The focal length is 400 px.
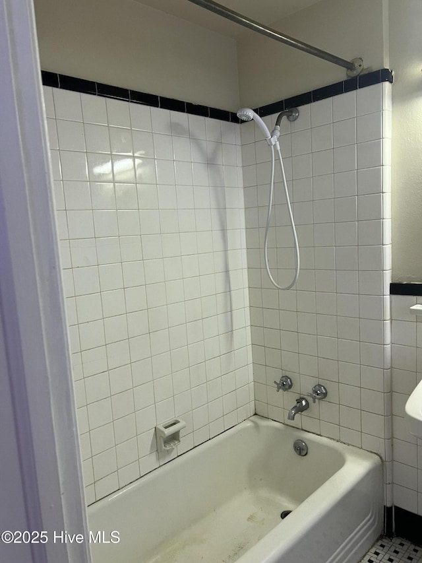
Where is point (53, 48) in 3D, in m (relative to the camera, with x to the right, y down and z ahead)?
(-0.60, -0.88, 1.51)

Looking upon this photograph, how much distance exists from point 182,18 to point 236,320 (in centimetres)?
154

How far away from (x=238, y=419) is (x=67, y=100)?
1.81 metres

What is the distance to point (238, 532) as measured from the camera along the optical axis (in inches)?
75.6

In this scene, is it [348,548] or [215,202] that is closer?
[348,548]

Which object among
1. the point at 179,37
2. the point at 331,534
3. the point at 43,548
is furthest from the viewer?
the point at 179,37

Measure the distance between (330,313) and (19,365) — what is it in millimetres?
1716

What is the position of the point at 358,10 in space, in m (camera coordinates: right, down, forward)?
(0.64, -1.17, 1.72)

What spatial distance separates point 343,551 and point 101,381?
1.25 metres

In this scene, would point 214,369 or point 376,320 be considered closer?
point 376,320

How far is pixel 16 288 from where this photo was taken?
450mm

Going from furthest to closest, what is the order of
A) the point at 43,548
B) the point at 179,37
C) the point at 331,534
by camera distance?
the point at 179,37
the point at 331,534
the point at 43,548

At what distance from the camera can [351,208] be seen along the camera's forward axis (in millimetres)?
1828

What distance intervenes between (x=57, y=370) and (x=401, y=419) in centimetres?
178

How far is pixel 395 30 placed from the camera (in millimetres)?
1675

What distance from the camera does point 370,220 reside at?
5.83 ft

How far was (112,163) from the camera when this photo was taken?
168 cm

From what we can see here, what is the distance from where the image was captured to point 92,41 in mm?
1612

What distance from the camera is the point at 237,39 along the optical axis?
7.06 feet

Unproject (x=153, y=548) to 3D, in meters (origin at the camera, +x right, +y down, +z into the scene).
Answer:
(-0.26, 1.20, 1.80)

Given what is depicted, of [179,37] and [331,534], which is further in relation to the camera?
[179,37]

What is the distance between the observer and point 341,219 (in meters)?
1.87

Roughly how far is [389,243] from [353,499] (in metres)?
1.12
